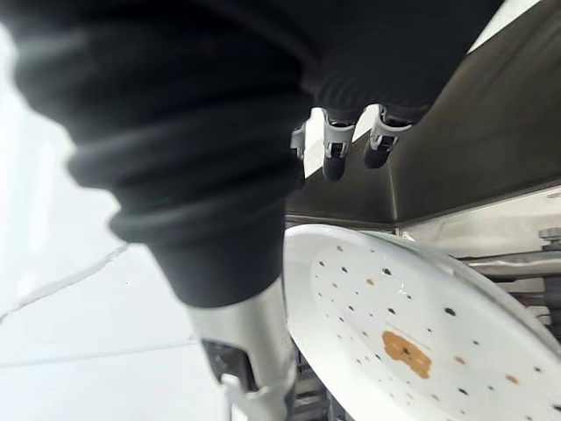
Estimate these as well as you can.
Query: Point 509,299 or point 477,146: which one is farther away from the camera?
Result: Point 477,146 is more distant.
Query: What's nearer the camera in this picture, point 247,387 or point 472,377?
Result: Point 247,387 sits closer.
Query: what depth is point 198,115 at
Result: Roughly 4.6 centimeters.
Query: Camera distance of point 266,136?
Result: Around 5.3 centimeters.
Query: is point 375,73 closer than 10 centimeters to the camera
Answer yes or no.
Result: yes
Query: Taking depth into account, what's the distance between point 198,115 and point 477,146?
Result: It comes to 15.9 centimeters.
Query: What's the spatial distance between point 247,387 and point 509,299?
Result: roughly 8.3 centimeters
